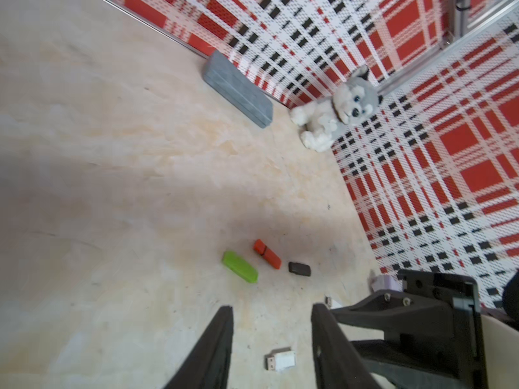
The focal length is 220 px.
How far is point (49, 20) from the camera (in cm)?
25.0
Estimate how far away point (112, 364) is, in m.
0.179
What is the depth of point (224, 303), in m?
0.271
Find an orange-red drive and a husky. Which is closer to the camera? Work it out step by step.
Orange-red drive: at (260, 247), depth ≈ 34.1 cm
Husky: at (327, 115), depth ≈ 59.4 cm
Compare the depths: 34.1 < 59.4
Closer: orange-red drive
